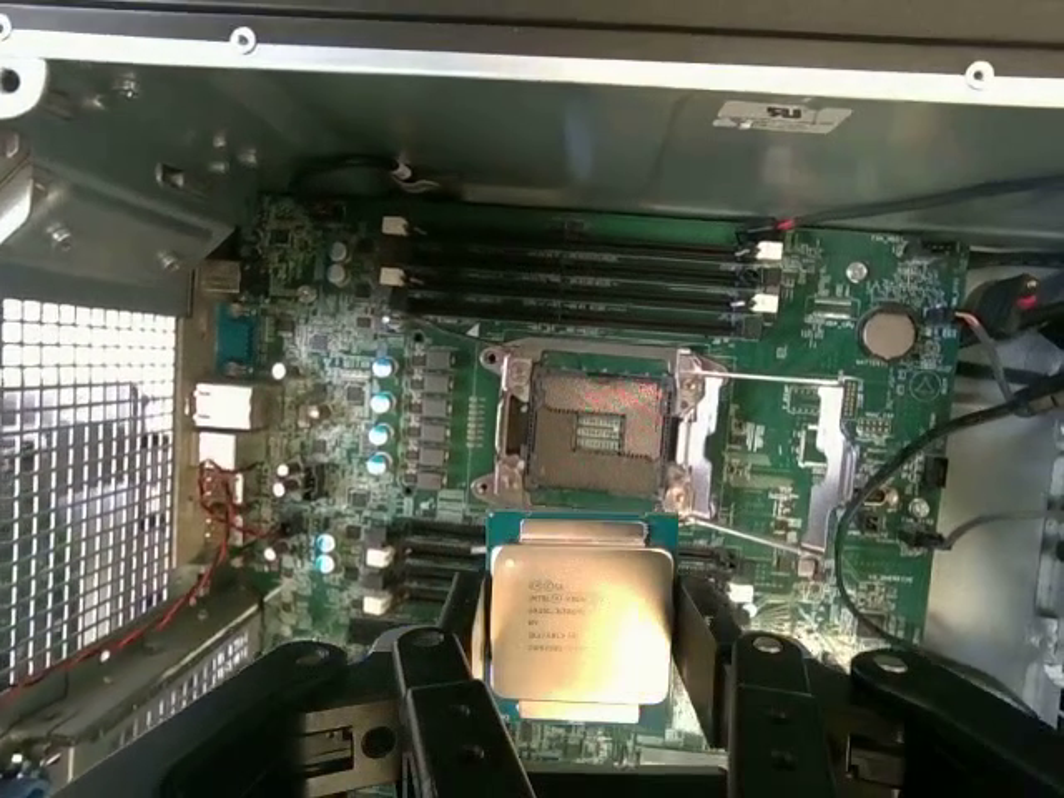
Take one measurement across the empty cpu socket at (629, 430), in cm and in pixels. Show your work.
Real size ≈ 8.7 cm
Opposite edges: (498, 420), (708, 436)
Size in pixels = √((708 - 498)² + (436 - 420)²) = 211 px
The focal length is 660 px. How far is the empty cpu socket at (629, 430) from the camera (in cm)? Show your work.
Distance from the camera = focal length · real size / size in pixels = 660 · 8.7 / 211 = 27.2 cm
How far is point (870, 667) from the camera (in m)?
0.099
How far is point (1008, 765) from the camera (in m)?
0.077
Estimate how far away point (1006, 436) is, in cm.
28.2
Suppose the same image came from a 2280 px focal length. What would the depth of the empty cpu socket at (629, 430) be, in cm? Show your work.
Distance from the camera = focal length · real size / size in pixels = 2280 · 8.7 / 211 = 94.0 cm
